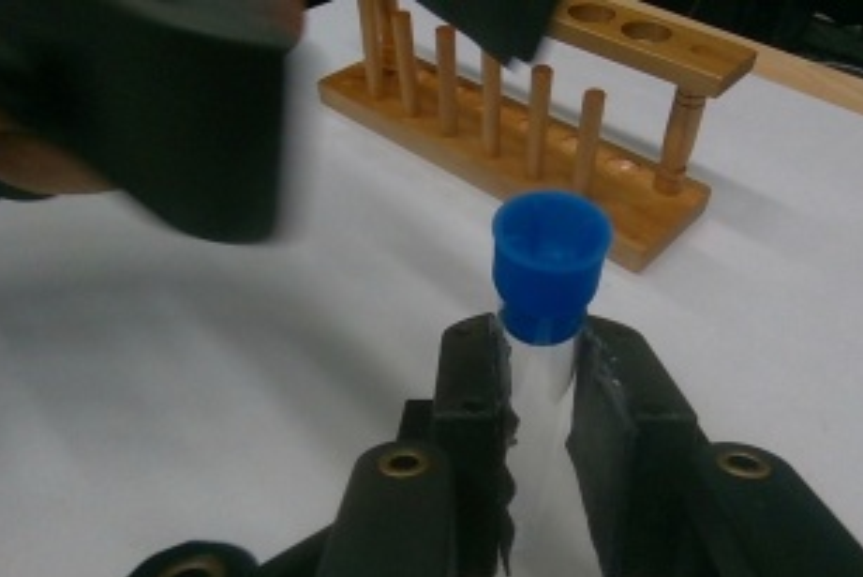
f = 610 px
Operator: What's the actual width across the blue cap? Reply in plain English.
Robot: Side to side, the width of the blue cap is about 0.012 m.
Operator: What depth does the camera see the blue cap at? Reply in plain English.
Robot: As far as I can tell, the blue cap is 0.071 m from the camera.
